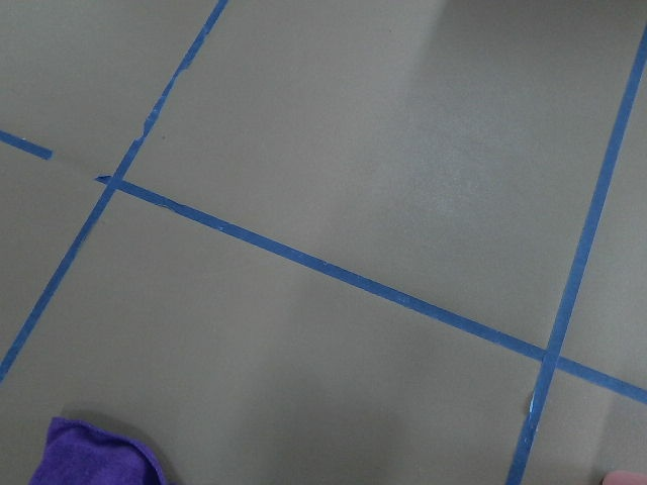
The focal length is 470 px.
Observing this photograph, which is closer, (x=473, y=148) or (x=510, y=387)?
(x=510, y=387)

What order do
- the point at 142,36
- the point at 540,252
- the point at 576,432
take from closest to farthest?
1. the point at 576,432
2. the point at 540,252
3. the point at 142,36

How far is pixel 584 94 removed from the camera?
0.424 meters

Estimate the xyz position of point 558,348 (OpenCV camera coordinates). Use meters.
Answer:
(0.183, 0.084, 0.365)

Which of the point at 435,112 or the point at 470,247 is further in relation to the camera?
the point at 435,112

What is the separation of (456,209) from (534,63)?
16.6cm

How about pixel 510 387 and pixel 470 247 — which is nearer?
pixel 510 387

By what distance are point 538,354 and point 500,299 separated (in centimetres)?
4.9

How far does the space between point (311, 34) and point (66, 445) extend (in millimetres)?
416

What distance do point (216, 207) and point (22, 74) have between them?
257 millimetres

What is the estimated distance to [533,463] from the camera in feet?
1.127

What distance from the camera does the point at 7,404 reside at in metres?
0.379

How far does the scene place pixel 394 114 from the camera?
43.1cm

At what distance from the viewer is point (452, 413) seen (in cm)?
35.7

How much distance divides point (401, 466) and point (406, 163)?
24.8 centimetres

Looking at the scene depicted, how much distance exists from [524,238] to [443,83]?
0.534 feet

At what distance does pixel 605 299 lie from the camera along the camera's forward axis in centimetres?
37.3

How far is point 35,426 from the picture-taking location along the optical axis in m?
0.373

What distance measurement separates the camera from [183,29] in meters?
0.474

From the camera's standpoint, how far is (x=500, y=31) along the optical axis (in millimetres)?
448

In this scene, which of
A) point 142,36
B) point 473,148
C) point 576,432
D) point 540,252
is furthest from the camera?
point 142,36

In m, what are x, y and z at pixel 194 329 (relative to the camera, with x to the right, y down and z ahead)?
(-0.108, 0.074, 0.387)

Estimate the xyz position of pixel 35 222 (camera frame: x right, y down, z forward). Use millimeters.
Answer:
(-262, -17, 423)
